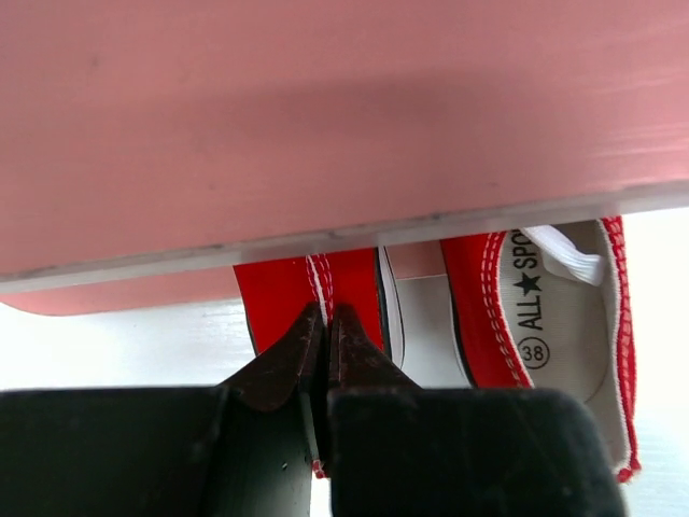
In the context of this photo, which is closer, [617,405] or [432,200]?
[432,200]

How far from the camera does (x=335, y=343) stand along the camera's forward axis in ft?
0.34

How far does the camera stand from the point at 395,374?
0.08 metres

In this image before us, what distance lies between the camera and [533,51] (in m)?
0.09

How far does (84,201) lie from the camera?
0.11 m

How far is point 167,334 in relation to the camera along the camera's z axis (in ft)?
0.82

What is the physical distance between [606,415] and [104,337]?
0.860 ft

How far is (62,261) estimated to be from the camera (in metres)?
0.11

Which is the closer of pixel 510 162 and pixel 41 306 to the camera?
pixel 510 162

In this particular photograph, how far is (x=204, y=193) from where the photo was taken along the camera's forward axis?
104 millimetres

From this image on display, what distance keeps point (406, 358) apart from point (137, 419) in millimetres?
203

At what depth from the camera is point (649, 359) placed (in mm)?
206

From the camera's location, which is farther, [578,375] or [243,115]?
[578,375]

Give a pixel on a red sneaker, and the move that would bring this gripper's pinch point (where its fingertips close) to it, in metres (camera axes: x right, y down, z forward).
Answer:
[285, 292], offset (-0.016, -0.006, 0.000)

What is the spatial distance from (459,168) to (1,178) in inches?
4.78

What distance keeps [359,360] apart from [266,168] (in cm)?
5.0

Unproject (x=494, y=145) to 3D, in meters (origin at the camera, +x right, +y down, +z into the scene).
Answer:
(0.032, -0.026, 0.091)

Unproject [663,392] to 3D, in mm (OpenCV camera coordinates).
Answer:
(155, 63, 205)
